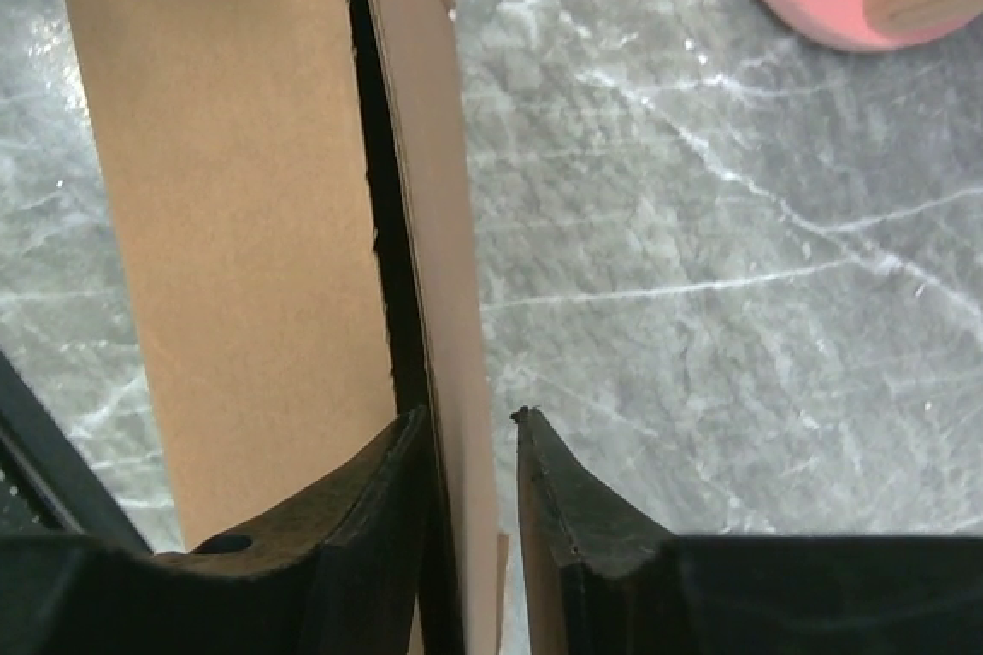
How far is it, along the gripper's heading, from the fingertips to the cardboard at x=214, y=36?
5 cm

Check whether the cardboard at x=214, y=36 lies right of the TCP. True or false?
false

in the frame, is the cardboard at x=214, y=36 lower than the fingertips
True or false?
false

